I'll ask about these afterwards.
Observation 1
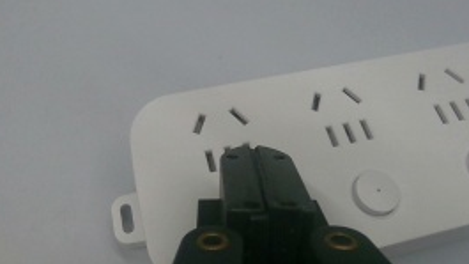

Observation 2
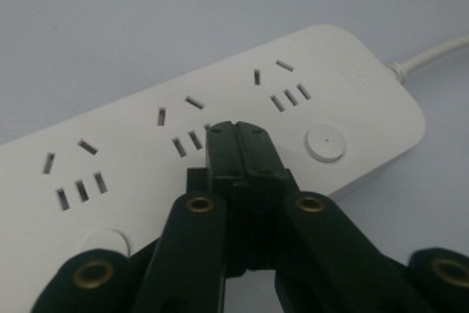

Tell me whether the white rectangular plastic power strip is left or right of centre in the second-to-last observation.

Right.

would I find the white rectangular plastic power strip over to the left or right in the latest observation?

Left.

